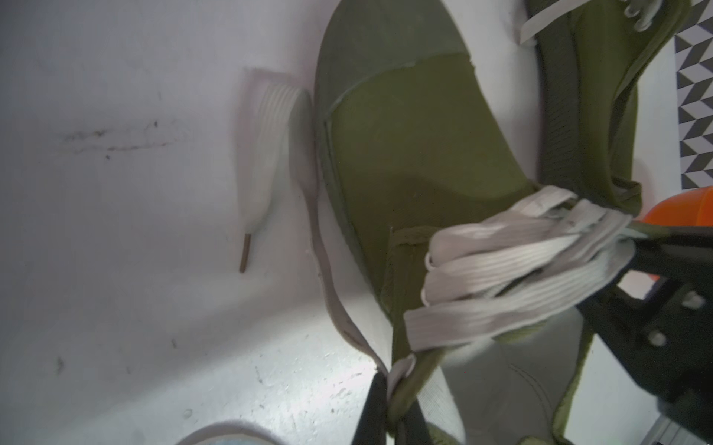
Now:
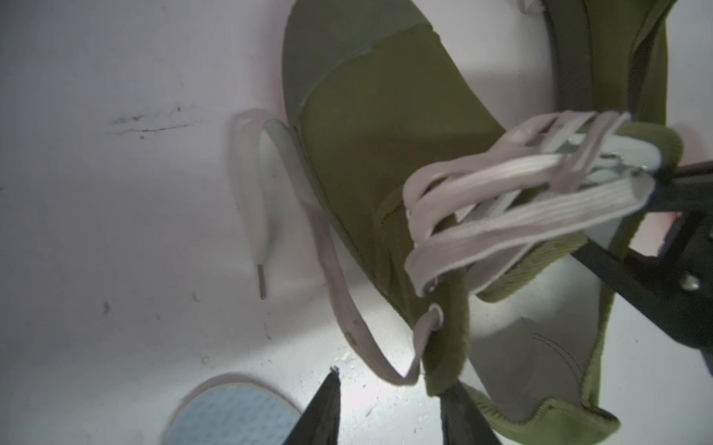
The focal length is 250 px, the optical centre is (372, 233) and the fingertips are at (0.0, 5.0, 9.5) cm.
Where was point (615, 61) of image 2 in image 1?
[600, 111]
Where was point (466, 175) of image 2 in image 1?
[495, 252]
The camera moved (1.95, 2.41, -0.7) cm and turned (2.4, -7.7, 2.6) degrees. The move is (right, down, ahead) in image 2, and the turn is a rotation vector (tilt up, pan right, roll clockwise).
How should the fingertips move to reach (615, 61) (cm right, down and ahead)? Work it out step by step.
Match in image 1: (600, 111)
Lens distortion: small
Corrected for the turn = (600, 111) rotated by (-2.4, 7.7, -2.6) degrees = (657, 95)
Parallax in x = 657 − 615 = 42 px
Pixels from centre = 657 − 372 = 285 px
Depth = (focal length × move right − pixels from centre × move ahead) ÷ parallax = (250 × 1.95 − 285 × (-0.7)) ÷ 42 = (487.5 − (-199.5)) ÷ 42 = 687 ÷ 42 = 16.4 cm
Right of the camera ≈ 16.0 cm
Down from the camera ≈ -10.7 cm
From the fingertips = (right, down, depth) − fingertips = (16.0, -10.7, 16.4) − (0.0, 5.0, 9.5) = (16.0, -15.7, 6.9) cm
If I closed now, would that point be between the fingertips? no
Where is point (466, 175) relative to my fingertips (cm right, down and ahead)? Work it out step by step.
Match in image 1: (495, 252)
Lens distortion: small
Corrected for the turn = (495, 252) rotated by (-2.4, 7.7, -2.6) degrees = (542, 258)
Parallax in y = 258 − 175 = 83 px
Pixels from centre = 258 − 233 = 25 px
Depth = (focal length × move down − pixels from centre × move ahead) ÷ parallax = (250 × 2.41 − 25 × (-0.7)) ÷ 83 = (602.5 − (-17.5)) ÷ 83 = 620 ÷ 83 = 7.5 cm
Right of the camera = (x − centre x) × depth ÷ focal length = (466 − 372) × 7.5 ÷ 250 = 2.8 cm
Down from the camera = (y − centre y) × depth ÷ focal length = (175 − 233) × 7.5 ÷ 250 = -1.7 cm
From the fingertips = (right, down, depth) − fingertips = (2.8, -1.7, 7.5) − (0.0, 5.0, 9.5) = (2.8, -6.7, -2.0) cm
If I closed now, would that point be between the fingertips? no
